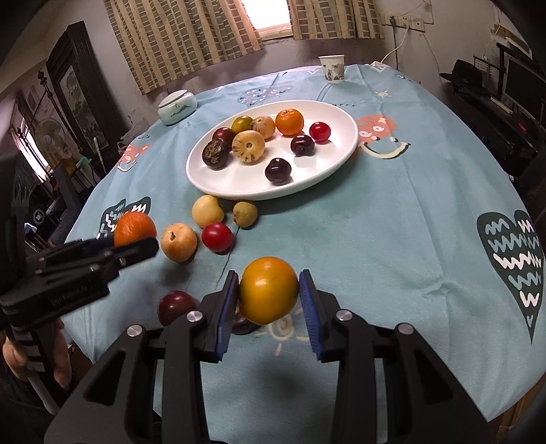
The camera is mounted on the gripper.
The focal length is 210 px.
From the smooth yellow-orange fruit at (269, 293), how far is the white oval plate at (238, 181)?
A. 0.044 meters
B. 0.093 meters
C. 0.197 meters

C

Quick sanity check: the white oval plate at (238, 181) more than 0.5 meters out from the camera?
A. No
B. Yes

A

is the pale yellow fruit at (207, 210) nearer to camera compared to the dark red plum at (176, 305)
A. No
B. Yes

A

Please determine whether the mandarin at (133, 227) is closer to the camera than the surface at (370, 191).
A. Yes
B. No

A

